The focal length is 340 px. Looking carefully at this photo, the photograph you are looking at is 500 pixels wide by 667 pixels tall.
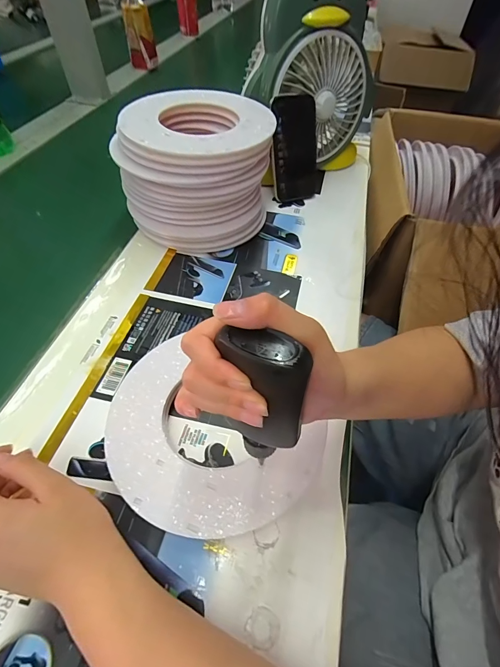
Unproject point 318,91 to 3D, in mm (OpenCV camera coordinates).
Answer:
(111, -390, 522)

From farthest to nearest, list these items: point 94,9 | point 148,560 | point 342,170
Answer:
point 94,9 > point 342,170 > point 148,560

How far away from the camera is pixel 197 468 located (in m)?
0.292

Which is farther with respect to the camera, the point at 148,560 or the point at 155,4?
the point at 155,4

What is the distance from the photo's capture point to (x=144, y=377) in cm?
34.1

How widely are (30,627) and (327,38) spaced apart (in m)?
0.732

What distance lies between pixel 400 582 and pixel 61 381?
41.8cm

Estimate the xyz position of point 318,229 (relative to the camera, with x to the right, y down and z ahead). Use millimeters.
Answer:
(113, -172, 541)

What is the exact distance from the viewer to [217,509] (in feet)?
0.893

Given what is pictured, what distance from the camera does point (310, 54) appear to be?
0.488 m

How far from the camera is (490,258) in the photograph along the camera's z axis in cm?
39.1

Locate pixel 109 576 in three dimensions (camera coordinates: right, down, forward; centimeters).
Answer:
(-8.7, 15.2, 23.0)

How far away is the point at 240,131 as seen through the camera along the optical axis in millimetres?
421

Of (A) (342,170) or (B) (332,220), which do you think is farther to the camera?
(A) (342,170)

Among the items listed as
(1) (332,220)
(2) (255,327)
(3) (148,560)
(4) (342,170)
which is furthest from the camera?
(4) (342,170)

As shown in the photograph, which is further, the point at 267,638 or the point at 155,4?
the point at 155,4

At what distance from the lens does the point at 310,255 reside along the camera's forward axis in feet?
1.629

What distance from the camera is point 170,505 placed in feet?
0.905

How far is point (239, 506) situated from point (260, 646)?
0.088m

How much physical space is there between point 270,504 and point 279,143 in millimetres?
505

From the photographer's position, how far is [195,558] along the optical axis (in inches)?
11.01

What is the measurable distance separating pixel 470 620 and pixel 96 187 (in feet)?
3.440

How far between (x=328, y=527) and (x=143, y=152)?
434mm
